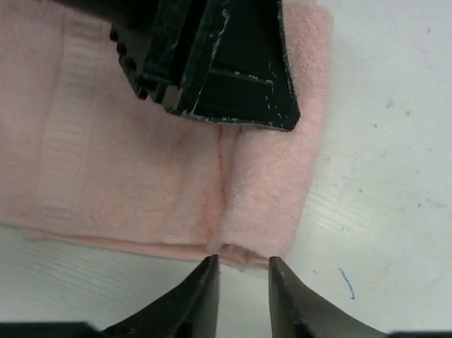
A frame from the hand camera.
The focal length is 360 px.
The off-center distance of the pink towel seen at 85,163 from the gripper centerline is 10 cm to the left.
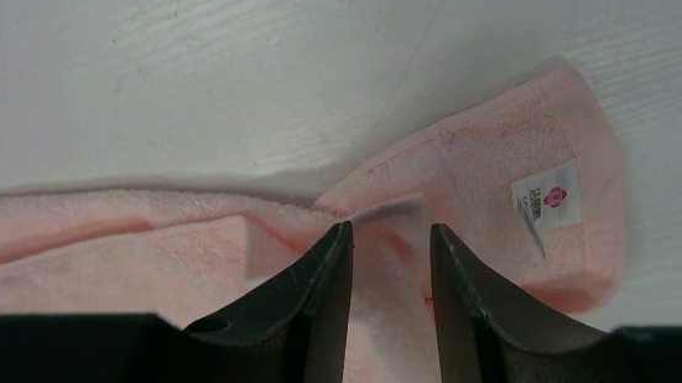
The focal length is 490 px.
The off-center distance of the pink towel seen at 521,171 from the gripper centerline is 5 cm to the right.
